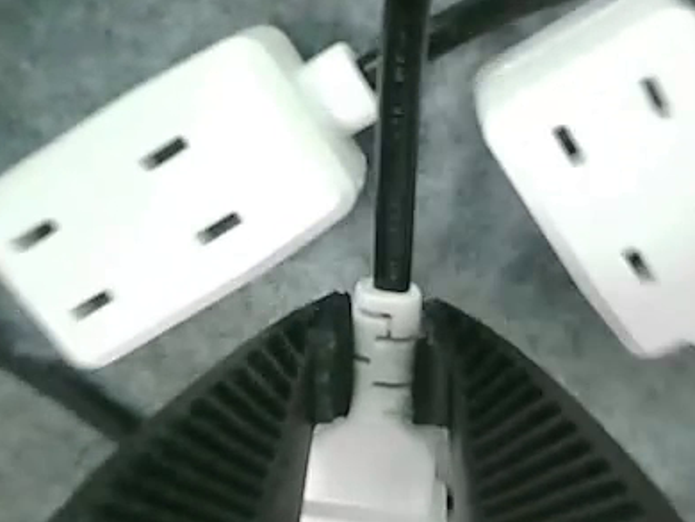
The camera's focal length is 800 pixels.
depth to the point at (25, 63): 12.5 centimeters
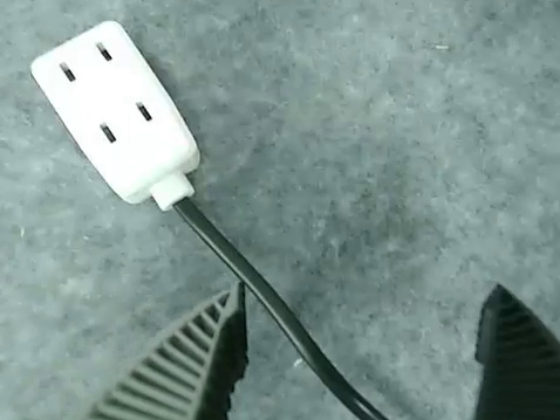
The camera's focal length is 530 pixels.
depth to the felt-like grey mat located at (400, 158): 17.8 centimeters
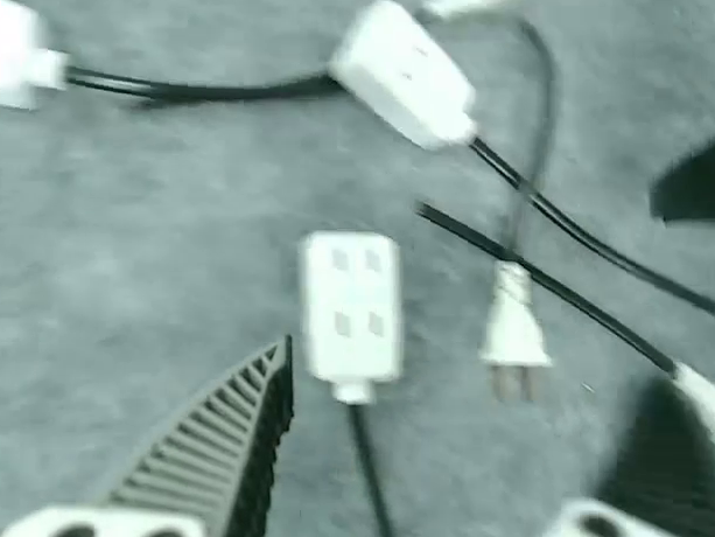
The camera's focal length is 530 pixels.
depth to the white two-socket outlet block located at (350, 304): 17.9 centimeters
